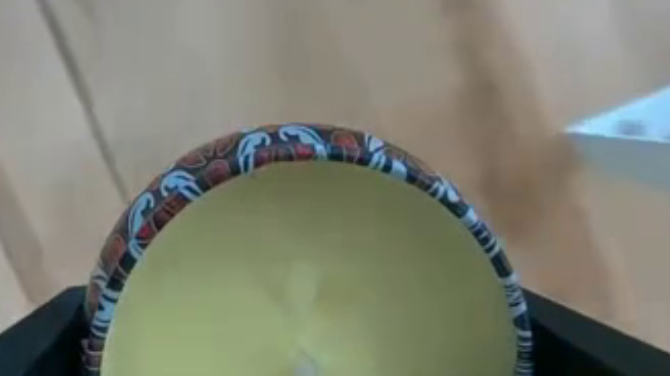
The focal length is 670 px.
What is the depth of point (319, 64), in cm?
21.8
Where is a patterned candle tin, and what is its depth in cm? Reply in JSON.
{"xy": [242, 152], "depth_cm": 8.3}
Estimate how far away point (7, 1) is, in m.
0.212
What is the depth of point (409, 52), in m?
0.219
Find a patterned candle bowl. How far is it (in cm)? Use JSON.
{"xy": [307, 348], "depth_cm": 9.1}
